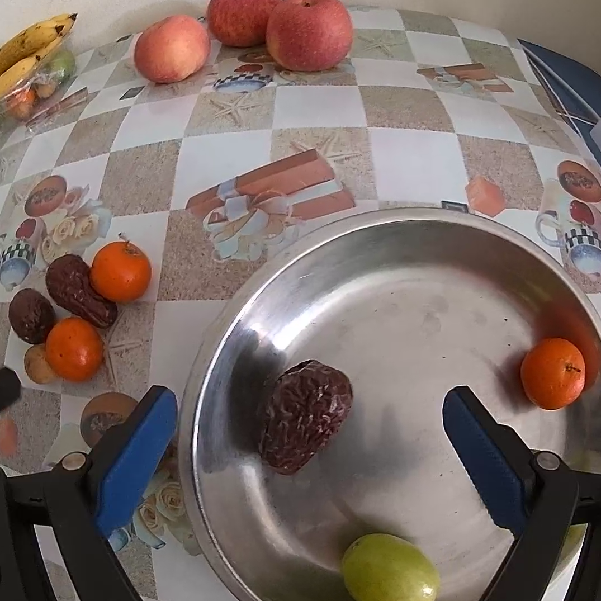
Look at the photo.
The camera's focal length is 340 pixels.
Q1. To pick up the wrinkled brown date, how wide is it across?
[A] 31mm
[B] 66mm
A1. A

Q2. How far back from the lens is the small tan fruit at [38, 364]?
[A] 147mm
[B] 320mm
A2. A

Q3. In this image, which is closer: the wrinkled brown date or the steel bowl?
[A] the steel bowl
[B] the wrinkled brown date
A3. B

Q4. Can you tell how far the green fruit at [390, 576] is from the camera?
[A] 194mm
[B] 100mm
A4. B

